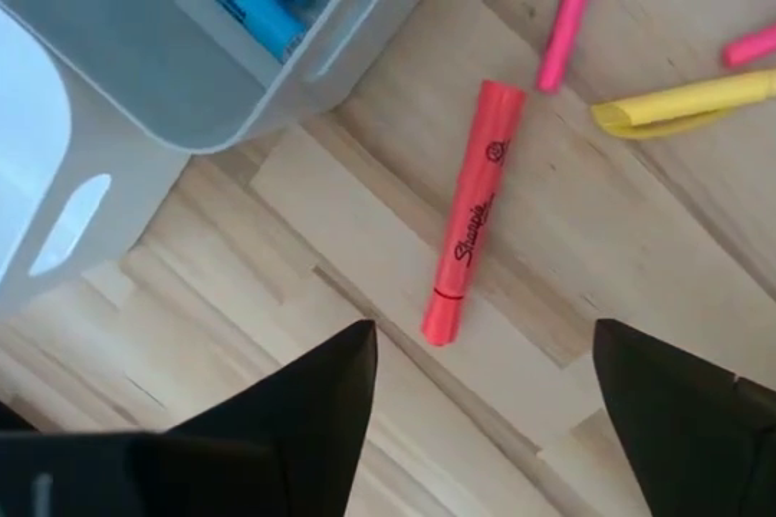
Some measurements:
The arm must reach the blue marker seen at (276, 29), starting from the yellow marker seen at (668, 112); which direction across the image is that, left or right?
a) right
b) left
b
In a sideways sweep starting at the far left edge of the camera view, does the gripper line up with the yellow marker seen at (668, 112) after or before its current spot?
a) after
b) before
a
If you're looking at the blue marker seen at (276, 29) in the image and want to look at the red marker seen at (499, 105) next, which way do you shift your gaze, left or right?
a) left
b) right
b
In a y-up frame laid over the photo, is the y component of the offset vector from the yellow marker seen at (668, 112) toward the blue marker seen at (276, 29) negative or positive?
a) positive
b) negative
a
